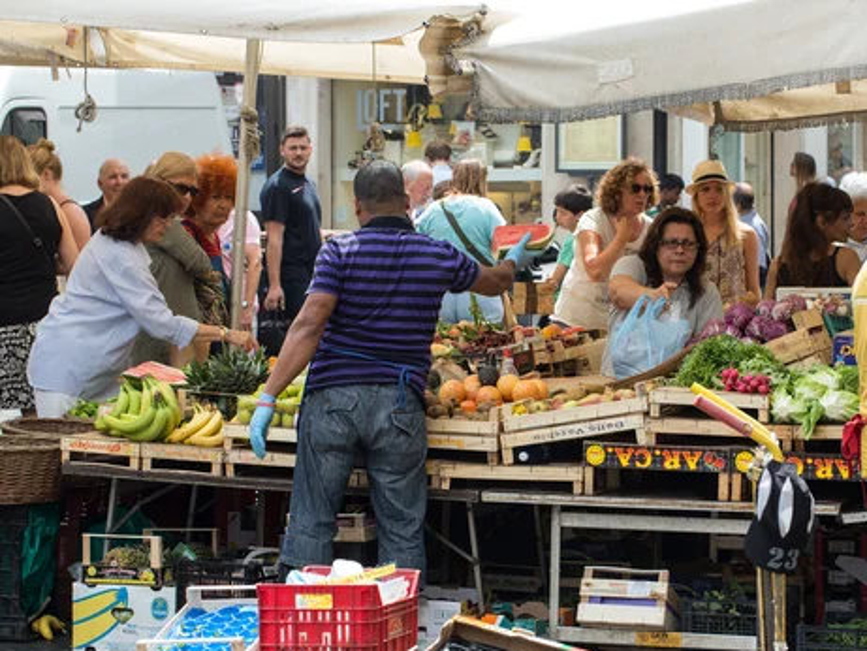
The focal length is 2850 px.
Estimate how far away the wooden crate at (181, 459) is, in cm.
1285.6
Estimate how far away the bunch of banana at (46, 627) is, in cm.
1321.6
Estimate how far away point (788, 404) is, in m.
11.596
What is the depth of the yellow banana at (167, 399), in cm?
1305.9
